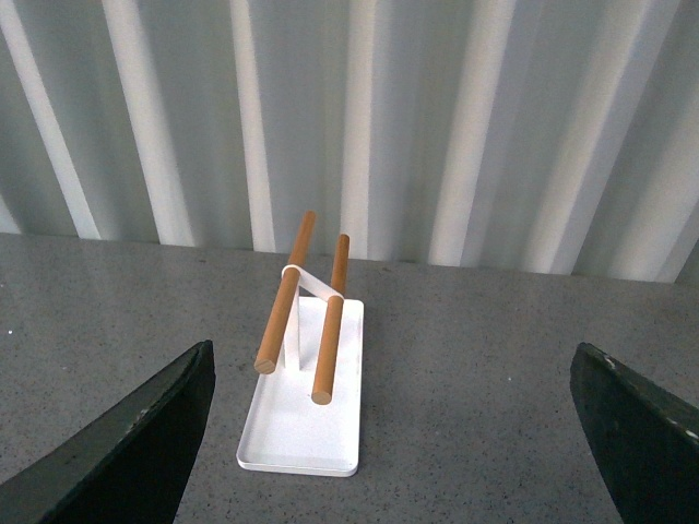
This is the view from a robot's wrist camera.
To be in line with the white tray at column 292, row 436, the fingertips should slide 61 mm left.
Moving straight along its axis, the tool tip reaches the level of the white tray at column 292, row 436 after 192 mm.
